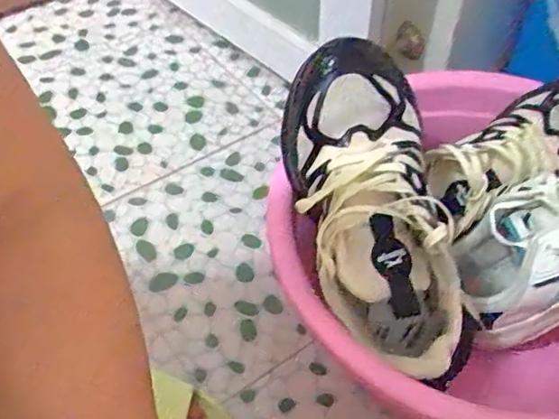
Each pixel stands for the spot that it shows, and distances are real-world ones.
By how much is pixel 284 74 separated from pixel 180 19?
257 mm

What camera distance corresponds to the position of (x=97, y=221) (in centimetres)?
28.7

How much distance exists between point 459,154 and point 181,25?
639 millimetres

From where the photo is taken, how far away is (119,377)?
0.938 feet

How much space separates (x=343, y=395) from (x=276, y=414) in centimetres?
6.8

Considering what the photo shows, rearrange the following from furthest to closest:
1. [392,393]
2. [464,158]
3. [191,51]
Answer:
[191,51]
[464,158]
[392,393]

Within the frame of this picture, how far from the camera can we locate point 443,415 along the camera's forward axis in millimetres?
405

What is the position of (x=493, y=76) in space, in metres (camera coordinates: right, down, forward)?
(0.237, -0.147, 0.646)

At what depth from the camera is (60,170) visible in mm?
272

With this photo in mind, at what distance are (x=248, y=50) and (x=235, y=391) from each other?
0.548 m

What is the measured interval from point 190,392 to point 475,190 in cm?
32.2

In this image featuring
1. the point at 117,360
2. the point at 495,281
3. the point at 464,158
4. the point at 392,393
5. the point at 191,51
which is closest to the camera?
the point at 117,360

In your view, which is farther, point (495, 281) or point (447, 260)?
point (495, 281)

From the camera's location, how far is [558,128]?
564 mm

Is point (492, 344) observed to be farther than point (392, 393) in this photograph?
Yes

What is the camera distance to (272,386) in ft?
1.932

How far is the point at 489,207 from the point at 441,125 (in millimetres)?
163

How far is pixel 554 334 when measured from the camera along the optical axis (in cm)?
60.8

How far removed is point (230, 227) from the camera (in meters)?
0.717

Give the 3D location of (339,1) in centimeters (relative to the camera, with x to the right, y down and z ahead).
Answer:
(11.4, -39.8, 111.6)

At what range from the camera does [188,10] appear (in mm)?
1001

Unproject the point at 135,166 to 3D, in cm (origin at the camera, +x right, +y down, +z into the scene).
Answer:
(-19.3, -5.8, 78.2)
